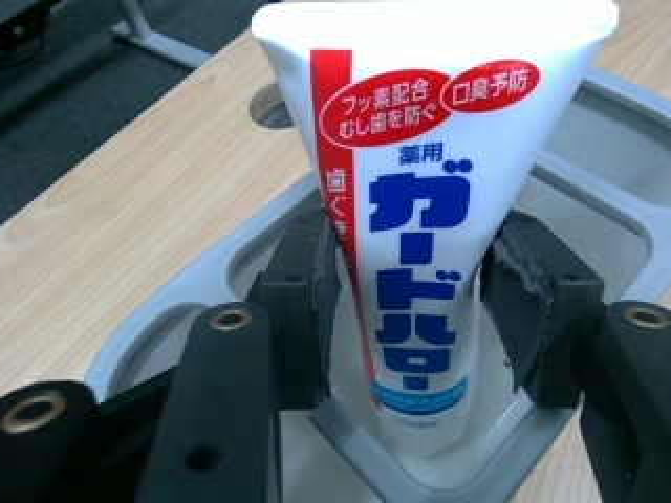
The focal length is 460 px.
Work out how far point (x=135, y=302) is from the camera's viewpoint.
24.1 centimeters from the camera.
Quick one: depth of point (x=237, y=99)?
Approximately 31.7 centimeters.
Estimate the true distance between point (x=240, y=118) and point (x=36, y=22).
Roughly 169.1 centimeters.
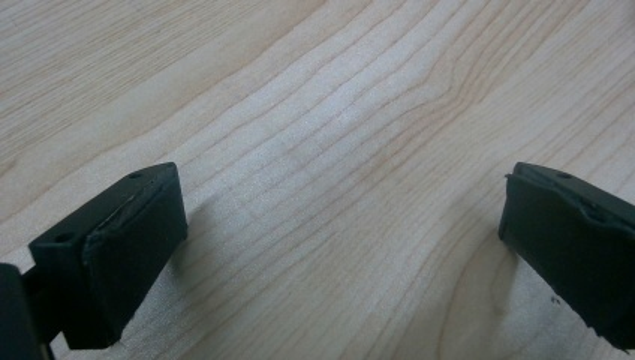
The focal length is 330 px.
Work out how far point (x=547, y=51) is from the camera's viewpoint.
12.1 centimeters from the camera.
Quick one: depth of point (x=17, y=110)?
Approximately 11.3 centimeters.
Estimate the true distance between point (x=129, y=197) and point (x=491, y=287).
Roughly 9.3 centimeters.
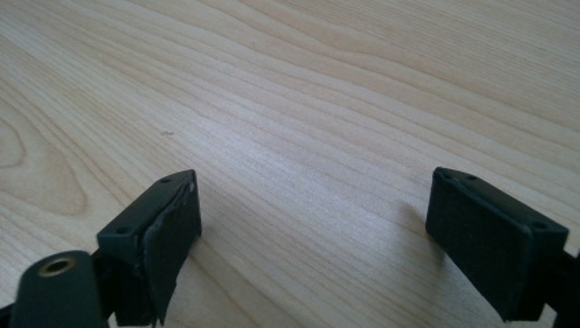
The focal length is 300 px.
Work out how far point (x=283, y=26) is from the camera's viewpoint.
15.3 centimeters from the camera.
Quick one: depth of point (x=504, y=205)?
Approximately 6.4 centimeters.
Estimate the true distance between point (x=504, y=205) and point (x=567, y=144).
Roughly 8.5 centimeters.
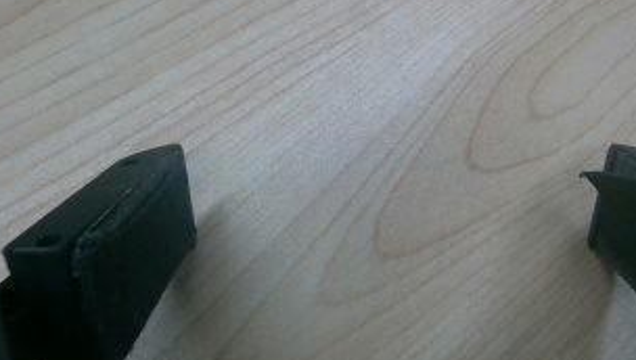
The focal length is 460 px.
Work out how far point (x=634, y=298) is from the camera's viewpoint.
8.8 centimeters from the camera.
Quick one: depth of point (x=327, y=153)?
Approximately 10.7 centimeters.
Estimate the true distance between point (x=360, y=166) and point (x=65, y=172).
Roughly 6.9 centimeters.
